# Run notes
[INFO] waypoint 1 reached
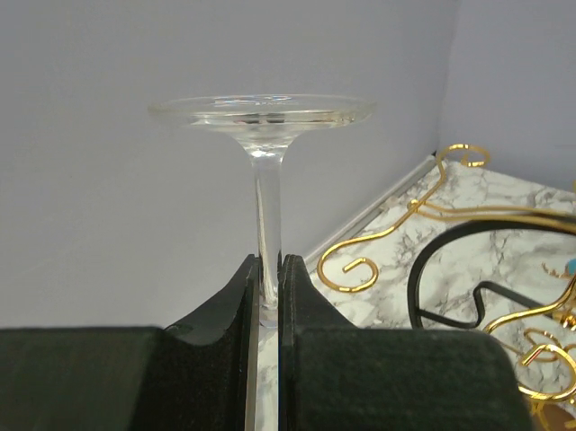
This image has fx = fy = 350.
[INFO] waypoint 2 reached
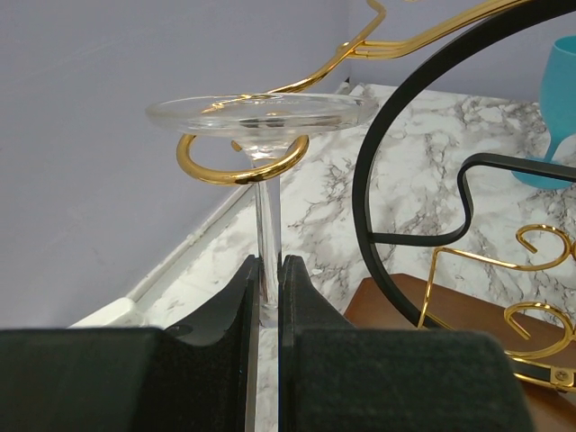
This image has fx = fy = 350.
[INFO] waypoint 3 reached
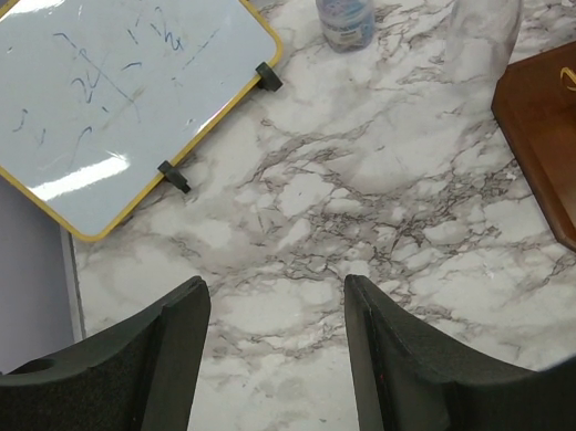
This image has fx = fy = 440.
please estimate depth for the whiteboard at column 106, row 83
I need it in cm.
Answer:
~44.1 centimetres.
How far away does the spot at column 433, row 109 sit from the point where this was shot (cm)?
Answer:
~44.8 centimetres.
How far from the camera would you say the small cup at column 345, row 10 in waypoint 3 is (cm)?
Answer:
~44.7 centimetres.
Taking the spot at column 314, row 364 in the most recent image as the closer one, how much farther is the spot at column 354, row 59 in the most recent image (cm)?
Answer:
~8.8 centimetres.
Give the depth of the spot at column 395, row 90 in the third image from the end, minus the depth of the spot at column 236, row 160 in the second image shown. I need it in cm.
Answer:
14.8 centimetres.
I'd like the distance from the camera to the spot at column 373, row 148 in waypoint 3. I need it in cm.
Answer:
~44.9 centimetres.
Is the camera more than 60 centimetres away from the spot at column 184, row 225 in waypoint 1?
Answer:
No.
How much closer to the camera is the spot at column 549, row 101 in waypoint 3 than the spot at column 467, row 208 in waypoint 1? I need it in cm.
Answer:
30.4 centimetres.
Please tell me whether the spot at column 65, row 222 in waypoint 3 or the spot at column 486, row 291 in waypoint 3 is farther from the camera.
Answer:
The spot at column 65, row 222 in waypoint 3.
